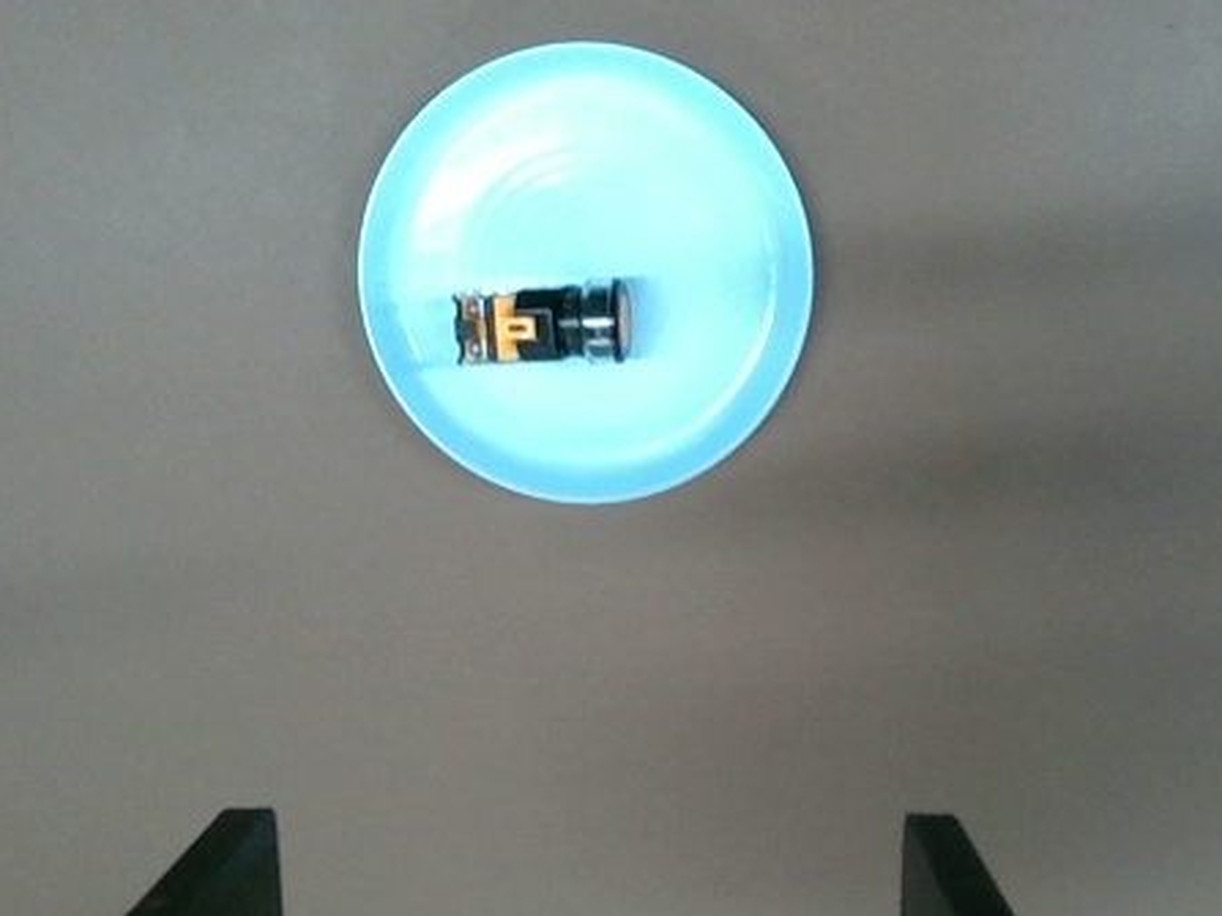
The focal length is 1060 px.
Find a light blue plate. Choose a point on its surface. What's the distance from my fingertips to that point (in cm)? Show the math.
Where the fingertips would meet: at (590, 871), depth ≈ 16.4 cm
Light blue plate: at (567, 165), depth ≈ 43.3 cm
Forward = object depth - fingertip depth = 43.3 - 16.4 = 26.9 cm
Right of the fingertips ≈ -2.6 cm
Down from the fingertips ≈ -18.7 cm
Distance = √(forward² + right² + down²) = √(26.9² + (-2.6)² + (-18.7)²) = 32.9 cm
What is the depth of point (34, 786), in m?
0.507
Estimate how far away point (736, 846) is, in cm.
51.3
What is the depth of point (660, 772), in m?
0.504
